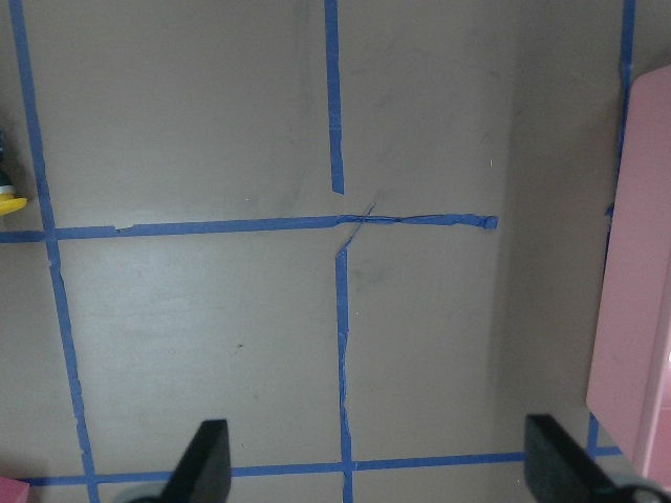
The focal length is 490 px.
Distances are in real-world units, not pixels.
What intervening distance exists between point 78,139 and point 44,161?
3.3cm

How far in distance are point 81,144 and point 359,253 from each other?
9.51 inches

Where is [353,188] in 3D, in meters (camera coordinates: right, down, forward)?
(0.014, -0.054, 0.403)

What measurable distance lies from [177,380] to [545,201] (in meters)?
0.356

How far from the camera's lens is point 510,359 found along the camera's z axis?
1.442ft

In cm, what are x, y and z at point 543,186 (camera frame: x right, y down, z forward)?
(17.3, -5.6, 40.7)

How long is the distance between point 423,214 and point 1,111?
1.141 feet

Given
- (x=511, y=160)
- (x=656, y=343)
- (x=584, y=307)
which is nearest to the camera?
(x=656, y=343)

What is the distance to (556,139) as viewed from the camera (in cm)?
39.9

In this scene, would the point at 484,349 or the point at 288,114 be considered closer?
the point at 288,114

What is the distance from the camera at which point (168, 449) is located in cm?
45.0

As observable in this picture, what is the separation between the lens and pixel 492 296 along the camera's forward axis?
0.426 metres

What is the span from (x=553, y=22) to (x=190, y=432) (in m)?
0.465

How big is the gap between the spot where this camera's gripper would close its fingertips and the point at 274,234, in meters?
0.267

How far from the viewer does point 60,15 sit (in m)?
0.369

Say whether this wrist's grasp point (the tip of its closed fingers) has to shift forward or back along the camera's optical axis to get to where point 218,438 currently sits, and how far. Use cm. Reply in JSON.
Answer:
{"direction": "back", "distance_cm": 2.6}

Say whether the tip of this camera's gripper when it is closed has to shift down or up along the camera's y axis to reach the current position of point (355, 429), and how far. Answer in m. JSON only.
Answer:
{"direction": "down", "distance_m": 0.105}

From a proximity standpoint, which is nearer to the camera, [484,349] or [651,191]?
[651,191]

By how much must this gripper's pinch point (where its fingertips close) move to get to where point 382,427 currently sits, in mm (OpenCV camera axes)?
(30, 103, 290)

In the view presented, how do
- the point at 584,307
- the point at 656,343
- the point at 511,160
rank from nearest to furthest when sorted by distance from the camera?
the point at 656,343 < the point at 511,160 < the point at 584,307

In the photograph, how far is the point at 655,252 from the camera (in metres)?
0.353

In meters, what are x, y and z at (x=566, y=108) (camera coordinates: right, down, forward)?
(0.186, -0.117, 0.394)

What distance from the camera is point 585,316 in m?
0.433

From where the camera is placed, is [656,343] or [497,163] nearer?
[656,343]

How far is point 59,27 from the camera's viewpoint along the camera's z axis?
37.0cm

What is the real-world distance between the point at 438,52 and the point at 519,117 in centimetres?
8.4

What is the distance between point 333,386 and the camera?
44.0cm
